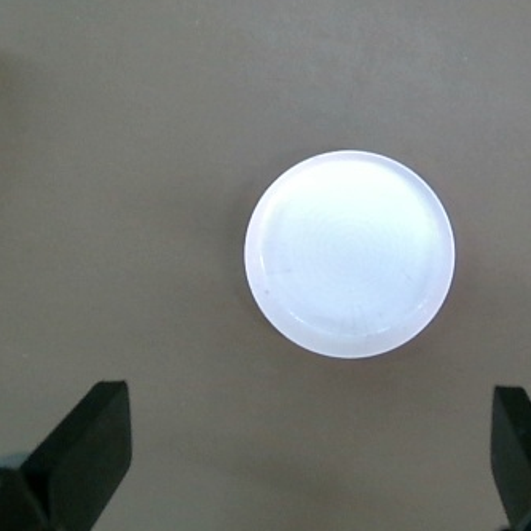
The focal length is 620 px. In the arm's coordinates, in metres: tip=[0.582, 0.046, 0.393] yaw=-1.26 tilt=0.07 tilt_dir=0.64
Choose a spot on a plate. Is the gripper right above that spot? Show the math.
Plate: pixel (348, 244)
Where the gripper would land: (352, 222)
Offset right in the picture ≈ -0.005 m
Offset up in the picture ≈ -0.021 m
Picture right, in the arm's axes = (cos(yaw), sin(yaw)) = (cos(-1.26), sin(-1.26)) = (0.306, -0.952)
Picture up, in the arm's axes = (-sin(yaw), cos(yaw)) = (0.952, 0.306)
Move = offset right × picture right + offset up × picture up = -0.005 × (0.306, -0.952) + (-0.021) × (0.952, 0.306) = (-0.022, -0.002) m
New position = tip + move = (0.582, 0.046) + (-0.022, -0.002) = (0.560, 0.044) m
Length of the move = √((-0.022)² + (-0.002)²) = 0.022 m
Lined up (within 0.02 m)? 0.022 ≥ 0.02, so no
